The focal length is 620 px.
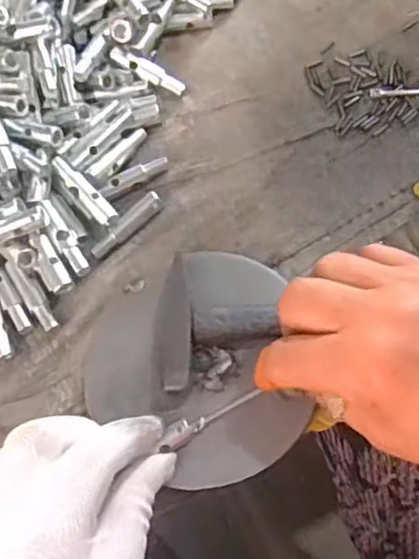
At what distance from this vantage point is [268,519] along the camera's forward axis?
855 mm

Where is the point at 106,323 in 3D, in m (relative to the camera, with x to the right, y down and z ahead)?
(-0.056, 0.025, 0.362)

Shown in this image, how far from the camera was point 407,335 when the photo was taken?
24.8cm

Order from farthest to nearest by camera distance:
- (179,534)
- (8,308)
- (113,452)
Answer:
(179,534)
(8,308)
(113,452)

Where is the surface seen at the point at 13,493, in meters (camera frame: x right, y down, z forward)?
(-0.080, 0.089, 0.275)

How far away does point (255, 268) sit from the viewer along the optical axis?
359 mm

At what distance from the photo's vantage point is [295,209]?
380 millimetres

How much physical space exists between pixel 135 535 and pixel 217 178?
209mm

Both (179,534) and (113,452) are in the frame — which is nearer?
(113,452)

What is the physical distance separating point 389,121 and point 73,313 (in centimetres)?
23.1

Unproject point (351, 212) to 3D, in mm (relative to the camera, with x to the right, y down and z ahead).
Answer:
(88, -41, 375)

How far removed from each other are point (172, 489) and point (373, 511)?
0.195 metres

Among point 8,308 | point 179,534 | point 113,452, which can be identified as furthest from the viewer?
point 179,534

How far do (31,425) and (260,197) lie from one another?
7.25 inches

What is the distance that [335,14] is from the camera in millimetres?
434

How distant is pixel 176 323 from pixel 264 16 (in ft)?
0.779

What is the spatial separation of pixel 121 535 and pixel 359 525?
0.254 metres

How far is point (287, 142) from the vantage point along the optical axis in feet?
1.300

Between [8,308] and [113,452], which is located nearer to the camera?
[113,452]

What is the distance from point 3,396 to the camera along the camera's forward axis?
1.177 ft

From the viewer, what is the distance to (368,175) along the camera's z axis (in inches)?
15.08

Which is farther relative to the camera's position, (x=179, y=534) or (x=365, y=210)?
(x=179, y=534)

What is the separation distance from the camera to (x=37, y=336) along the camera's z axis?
1.217ft
